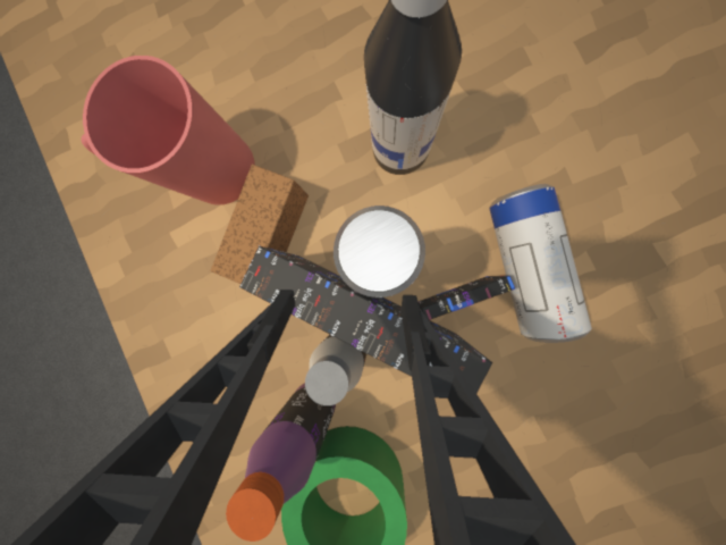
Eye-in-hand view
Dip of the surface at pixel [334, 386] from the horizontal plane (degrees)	0
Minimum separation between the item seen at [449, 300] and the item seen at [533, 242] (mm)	8
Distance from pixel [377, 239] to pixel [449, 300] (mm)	111
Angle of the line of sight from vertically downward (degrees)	5
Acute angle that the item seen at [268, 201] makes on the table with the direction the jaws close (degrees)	71
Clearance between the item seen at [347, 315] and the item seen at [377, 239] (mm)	5
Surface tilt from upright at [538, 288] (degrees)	54
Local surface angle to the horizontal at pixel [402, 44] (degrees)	62
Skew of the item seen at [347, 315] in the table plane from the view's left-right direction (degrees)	26
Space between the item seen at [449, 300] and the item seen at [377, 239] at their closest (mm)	28
